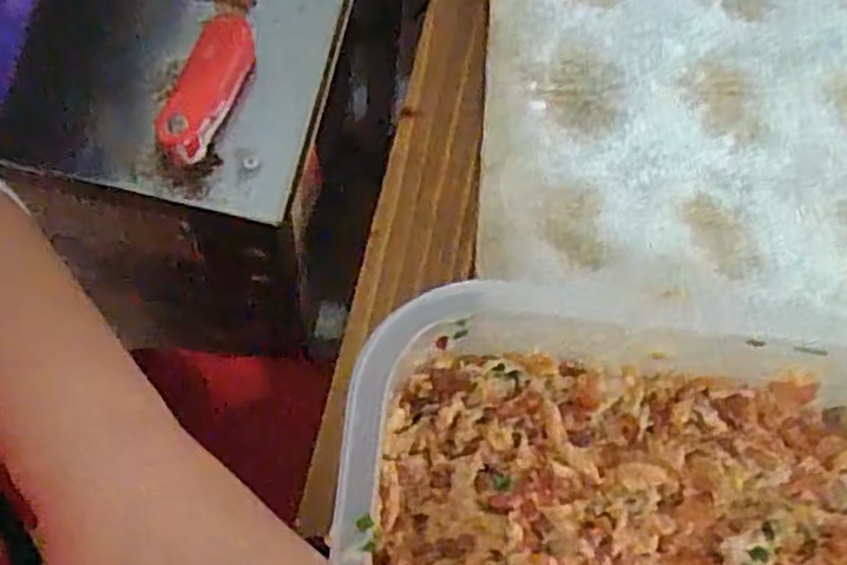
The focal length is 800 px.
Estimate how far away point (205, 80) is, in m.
0.34
